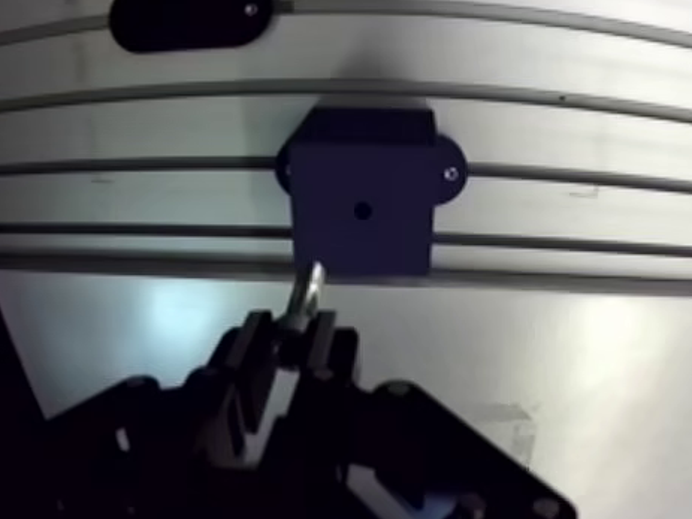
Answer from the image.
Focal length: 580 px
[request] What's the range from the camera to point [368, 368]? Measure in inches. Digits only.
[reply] 16.8
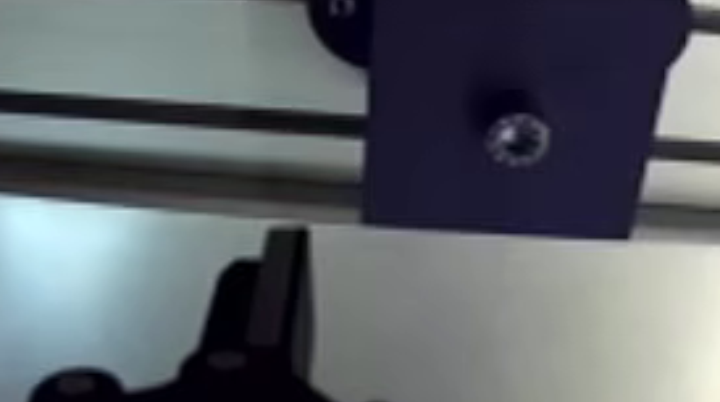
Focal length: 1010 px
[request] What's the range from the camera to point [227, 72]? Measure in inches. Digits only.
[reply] 13.0
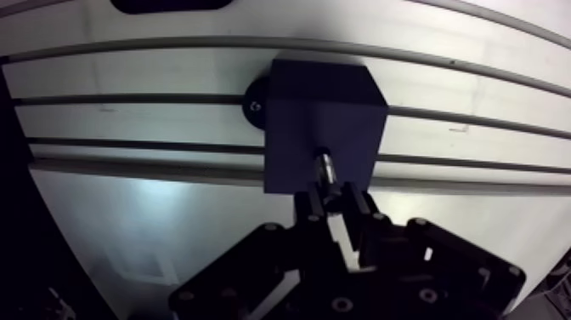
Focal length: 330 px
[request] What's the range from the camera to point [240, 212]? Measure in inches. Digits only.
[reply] 13.0
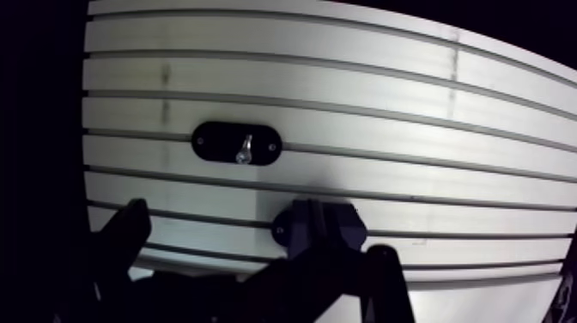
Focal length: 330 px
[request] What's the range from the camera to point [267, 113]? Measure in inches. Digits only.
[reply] 14.5
